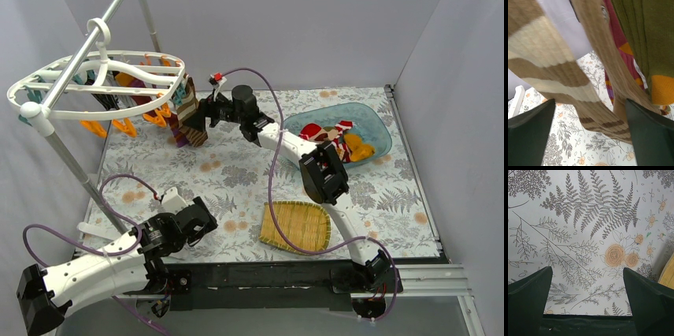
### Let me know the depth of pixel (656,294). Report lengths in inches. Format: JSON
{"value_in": 2.9}

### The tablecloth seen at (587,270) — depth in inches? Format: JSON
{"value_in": 8.5}

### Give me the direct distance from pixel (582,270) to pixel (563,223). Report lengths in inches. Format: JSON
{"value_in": 3.0}

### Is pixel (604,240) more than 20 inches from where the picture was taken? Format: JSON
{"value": false}

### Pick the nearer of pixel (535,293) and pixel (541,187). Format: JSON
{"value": "pixel (535,293)"}

